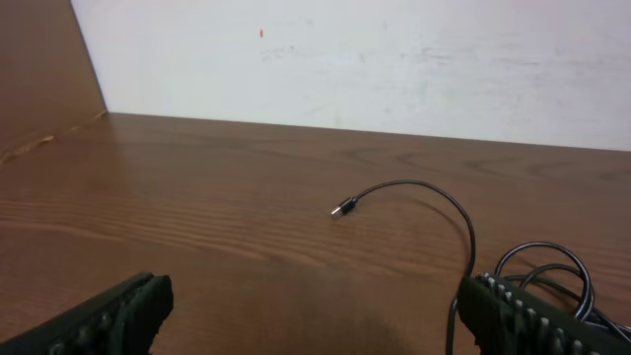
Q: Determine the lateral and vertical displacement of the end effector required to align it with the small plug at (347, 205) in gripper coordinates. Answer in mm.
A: Aligning the claw with the small plug at (347, 205) in the gripper's frame takes 37 mm to the right and 131 mm down.
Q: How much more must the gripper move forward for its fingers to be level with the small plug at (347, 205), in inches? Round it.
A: 11 in more.
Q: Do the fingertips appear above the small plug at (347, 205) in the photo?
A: No.
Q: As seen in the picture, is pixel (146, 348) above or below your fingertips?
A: Pixel (146, 348) appears below the fingertips in the picture.
